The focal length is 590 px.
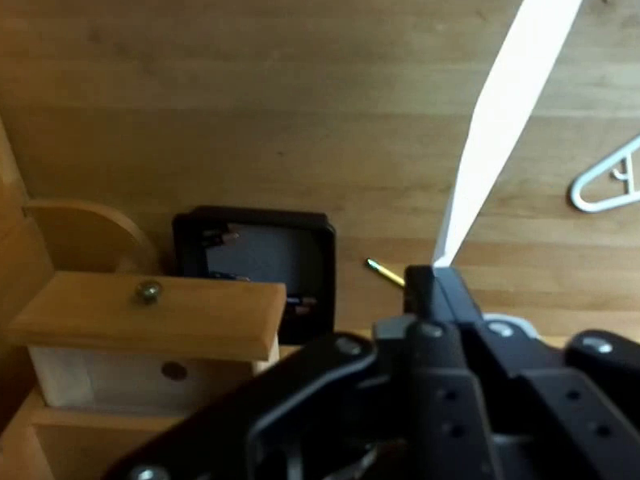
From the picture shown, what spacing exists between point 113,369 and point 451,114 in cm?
38.8

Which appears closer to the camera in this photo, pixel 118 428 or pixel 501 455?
pixel 501 455

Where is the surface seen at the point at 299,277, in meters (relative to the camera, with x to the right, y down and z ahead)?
(-0.023, 0.041, 0.657)

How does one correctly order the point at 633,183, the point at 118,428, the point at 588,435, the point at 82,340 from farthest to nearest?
the point at 633,183 → the point at 118,428 → the point at 82,340 → the point at 588,435

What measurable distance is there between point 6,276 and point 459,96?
0.501 metres

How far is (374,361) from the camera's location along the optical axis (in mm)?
124

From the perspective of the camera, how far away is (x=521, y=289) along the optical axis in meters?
0.682

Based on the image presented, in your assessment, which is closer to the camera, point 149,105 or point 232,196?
point 149,105

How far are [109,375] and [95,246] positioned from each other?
0.235 metres

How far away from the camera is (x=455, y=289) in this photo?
153 millimetres

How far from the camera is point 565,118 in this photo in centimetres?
57.1

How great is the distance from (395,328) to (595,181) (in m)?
0.536

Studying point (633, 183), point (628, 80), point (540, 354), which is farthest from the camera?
point (633, 183)

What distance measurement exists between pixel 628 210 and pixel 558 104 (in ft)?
0.483

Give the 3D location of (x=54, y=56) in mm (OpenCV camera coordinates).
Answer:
(-261, -180, 585)

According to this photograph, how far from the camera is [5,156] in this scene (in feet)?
2.068

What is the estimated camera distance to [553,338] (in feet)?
2.345

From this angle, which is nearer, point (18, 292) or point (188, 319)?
point (188, 319)

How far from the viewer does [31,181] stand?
0.665 m

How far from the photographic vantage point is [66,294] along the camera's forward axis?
48.9 cm

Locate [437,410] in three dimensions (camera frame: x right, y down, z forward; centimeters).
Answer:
(1.9, 2.7, 9.5)

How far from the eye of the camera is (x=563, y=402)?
0.096 metres
